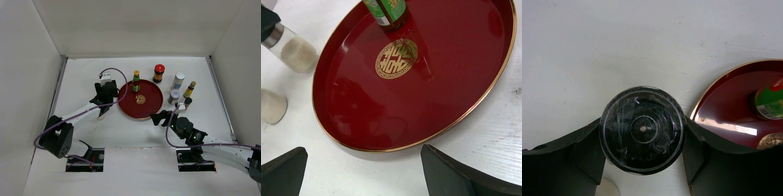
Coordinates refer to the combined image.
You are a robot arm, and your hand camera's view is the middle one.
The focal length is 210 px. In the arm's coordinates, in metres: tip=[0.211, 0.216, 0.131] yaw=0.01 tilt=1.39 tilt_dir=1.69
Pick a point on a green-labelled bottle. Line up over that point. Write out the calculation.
Green-labelled bottle: at (386, 7)
Spot straight below the gripper: (419, 179)
Gap right in the picture ~ 0.002 m
Gap up in the picture ~ 0.235 m
Picture right, in the arm's axes = (cos(yaw), sin(yaw)) = (cos(0.01), sin(0.01)) = (1.000, 0.010)
Picture up, in the arm's axes = (-sin(yaw), cos(yaw)) = (-0.010, 1.000)
Move = gap right * picture right + gap up * picture up = 0.002 * (1.000, 0.010) + 0.235 * (-0.010, 1.000) = (0.000, 0.235) m
Goal = tip + move = (0.211, 0.216) + (0.000, 0.235) = (0.211, 0.451) m
Distance to move = sqrt(0.000**2 + 0.235**2) = 0.235 m
Lined up before the move (within 0.02 m)? 0.235 >= 0.02, so no
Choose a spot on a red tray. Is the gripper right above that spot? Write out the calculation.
Red tray: at (448, 74)
Spot straight below the gripper: (419, 179)
Gap right in the picture ~ 0.056 m
Gap up in the picture ~ 0.119 m
Picture right, in the arm's axes = (cos(yaw), sin(yaw)) = (cos(0.01), sin(0.01)) = (1.000, 0.010)
Picture up, in the arm's axes = (-sin(yaw), cos(yaw)) = (-0.010, 1.000)
Move = gap right * picture right + gap up * picture up = 0.056 * (1.000, 0.010) + 0.119 * (-0.010, 1.000) = (0.055, 0.120) m
Goal = tip + move = (0.211, 0.216) + (0.055, 0.120) = (0.266, 0.336) m
Distance to move = sqrt(0.055**2 + 0.120**2) = 0.132 m
Lined up (within 0.02 m)? 0.132 >= 0.02, so no
